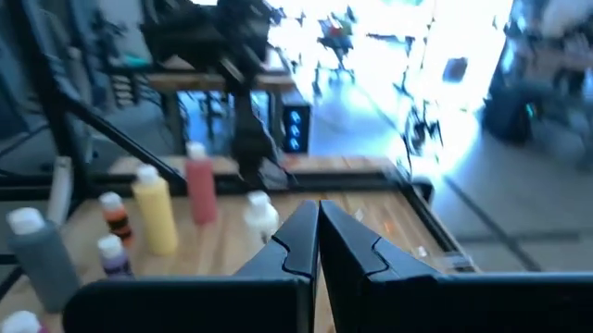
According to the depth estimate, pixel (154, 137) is 2.69 m from the camera.
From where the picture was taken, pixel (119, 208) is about 0.51 m away.
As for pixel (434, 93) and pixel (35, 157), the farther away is pixel (434, 93).
